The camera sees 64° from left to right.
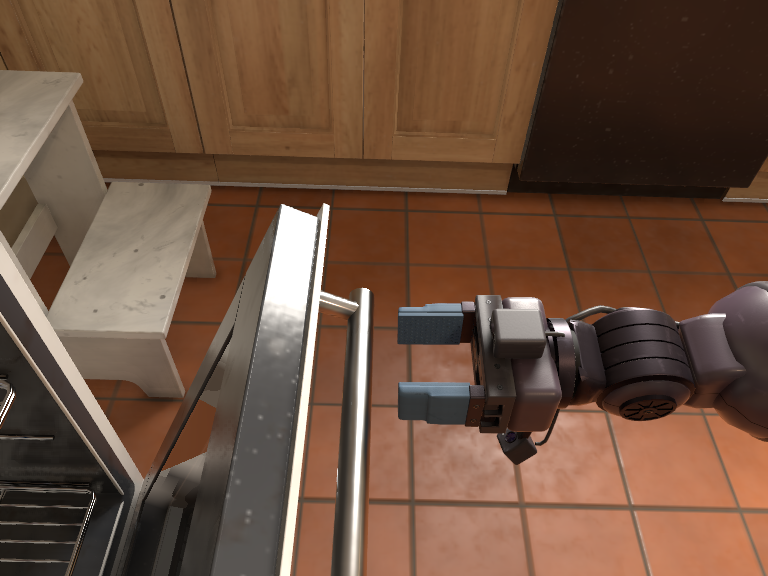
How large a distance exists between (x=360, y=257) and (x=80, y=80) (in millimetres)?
708

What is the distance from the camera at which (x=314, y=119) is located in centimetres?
146.3

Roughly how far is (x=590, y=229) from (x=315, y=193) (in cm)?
74.3

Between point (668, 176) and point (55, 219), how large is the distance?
145.8 centimetres

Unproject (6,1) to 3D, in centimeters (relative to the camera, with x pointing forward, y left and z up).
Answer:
(126.0, 77.5, 58.8)

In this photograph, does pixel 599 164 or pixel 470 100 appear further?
pixel 599 164

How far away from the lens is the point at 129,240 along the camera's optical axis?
1.186m

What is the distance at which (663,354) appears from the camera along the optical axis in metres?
0.441

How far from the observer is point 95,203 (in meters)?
1.293

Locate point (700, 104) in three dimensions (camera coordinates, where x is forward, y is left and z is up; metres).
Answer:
(1.405, -0.724, 0.420)

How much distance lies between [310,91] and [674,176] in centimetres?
93.3

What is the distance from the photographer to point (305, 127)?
1486mm

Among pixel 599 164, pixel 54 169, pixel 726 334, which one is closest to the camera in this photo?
pixel 726 334

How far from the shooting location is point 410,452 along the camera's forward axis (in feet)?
3.868

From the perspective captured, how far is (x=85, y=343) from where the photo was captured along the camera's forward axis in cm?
110.8

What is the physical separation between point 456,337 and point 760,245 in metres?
1.438

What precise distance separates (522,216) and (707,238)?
1.583 feet

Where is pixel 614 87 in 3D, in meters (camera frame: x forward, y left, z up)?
(1.375, -0.517, 0.449)

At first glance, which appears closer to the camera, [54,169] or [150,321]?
[150,321]

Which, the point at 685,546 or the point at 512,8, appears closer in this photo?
the point at 685,546

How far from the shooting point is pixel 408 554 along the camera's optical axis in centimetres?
105.3

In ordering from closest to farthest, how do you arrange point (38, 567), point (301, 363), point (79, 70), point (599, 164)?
point (301, 363), point (38, 567), point (79, 70), point (599, 164)

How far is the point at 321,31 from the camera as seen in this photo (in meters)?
1.307
